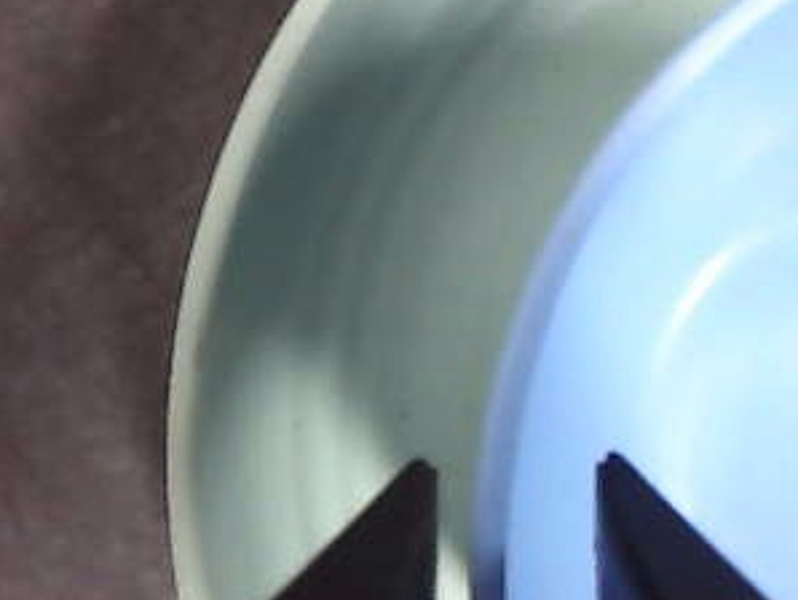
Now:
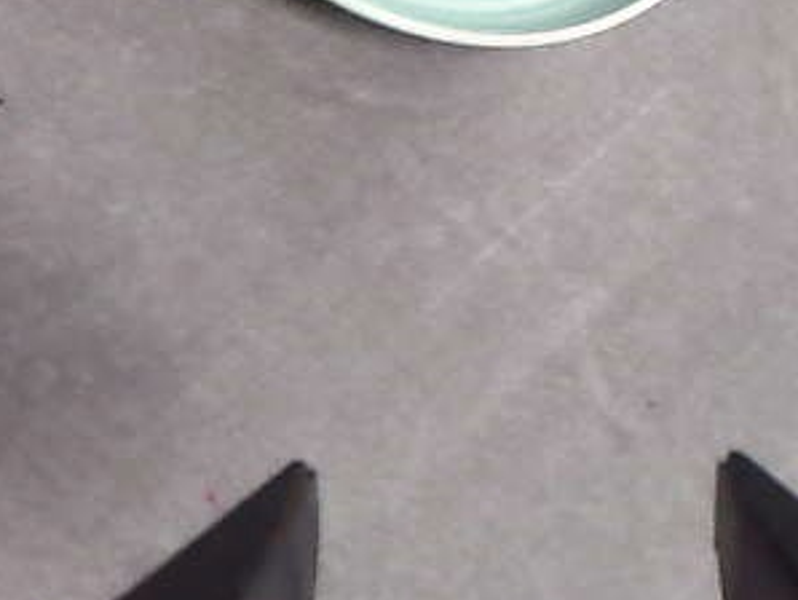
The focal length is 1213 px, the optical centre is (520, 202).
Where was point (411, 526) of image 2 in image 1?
out of view
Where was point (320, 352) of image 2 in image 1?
out of view
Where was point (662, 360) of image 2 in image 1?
out of view
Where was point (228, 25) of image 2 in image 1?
out of view
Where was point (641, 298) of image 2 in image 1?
out of view
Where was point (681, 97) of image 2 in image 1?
out of view
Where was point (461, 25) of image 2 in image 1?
out of view
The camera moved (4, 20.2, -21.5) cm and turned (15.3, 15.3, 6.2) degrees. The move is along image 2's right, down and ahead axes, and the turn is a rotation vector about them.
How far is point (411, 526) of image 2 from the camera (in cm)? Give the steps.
Match in image 1: out of view, so can't triangulate
Depth ≈ 31.1 cm
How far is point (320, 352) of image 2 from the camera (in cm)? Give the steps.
Match in image 1: out of view, so can't triangulate
Depth ≈ 31.6 cm
